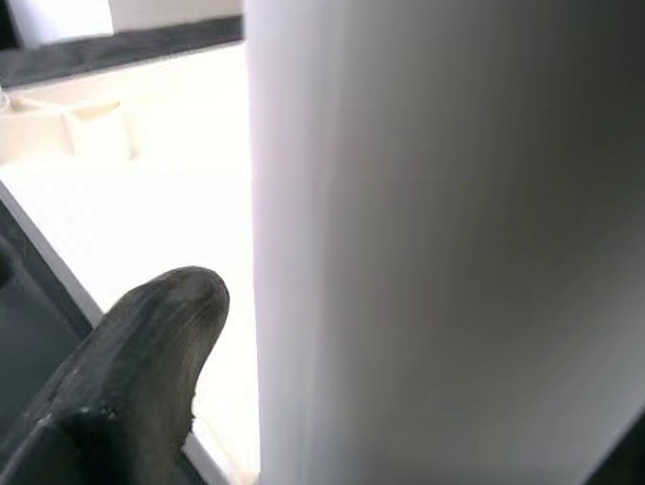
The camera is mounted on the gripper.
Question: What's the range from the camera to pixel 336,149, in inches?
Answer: around 2.6 in

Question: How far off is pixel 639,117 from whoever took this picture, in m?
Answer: around 0.046 m

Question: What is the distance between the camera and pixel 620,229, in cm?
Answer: around 5.3 cm

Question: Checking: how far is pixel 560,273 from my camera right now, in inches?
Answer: around 2.2 in

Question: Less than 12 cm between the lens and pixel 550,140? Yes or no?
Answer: yes

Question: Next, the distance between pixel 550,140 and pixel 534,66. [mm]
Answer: around 8 mm

